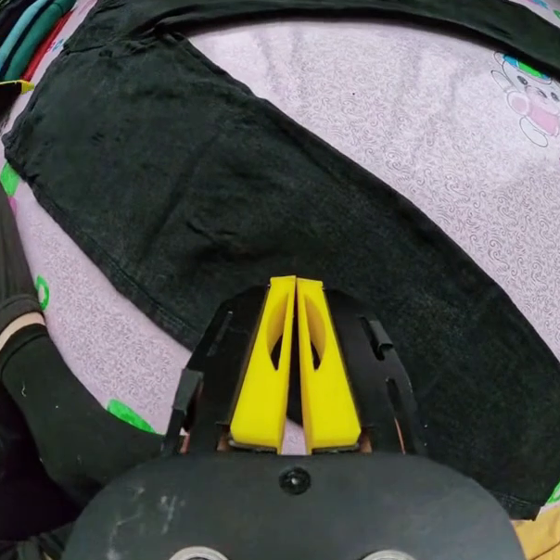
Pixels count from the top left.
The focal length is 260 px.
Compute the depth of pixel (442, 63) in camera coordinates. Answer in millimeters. 205 millimeters
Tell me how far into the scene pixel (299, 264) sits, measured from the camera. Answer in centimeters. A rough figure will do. 22 centimeters
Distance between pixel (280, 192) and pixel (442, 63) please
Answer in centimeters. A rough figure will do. 26 centimeters
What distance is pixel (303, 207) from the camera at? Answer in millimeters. 223 millimeters
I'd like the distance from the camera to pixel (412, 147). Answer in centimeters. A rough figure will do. 21 centimeters
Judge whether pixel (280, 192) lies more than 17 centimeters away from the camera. Yes
